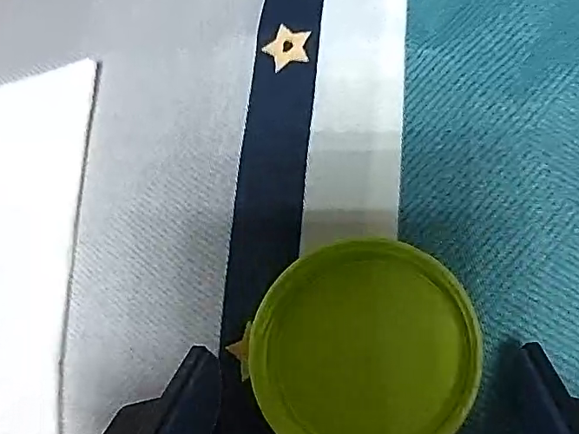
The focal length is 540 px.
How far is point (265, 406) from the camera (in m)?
0.123
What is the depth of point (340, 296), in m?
0.131
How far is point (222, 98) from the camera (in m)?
0.158
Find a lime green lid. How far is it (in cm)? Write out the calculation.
Location: (365, 345)
Opposite edges: (247, 355), (481, 355)
Size in the image = 481 − 247 = 234 px
Physical size ≈ 5.7 cm
Depth = focal length × physical size / size in the image = 540 × 5.7 / 234 = 13.2 cm
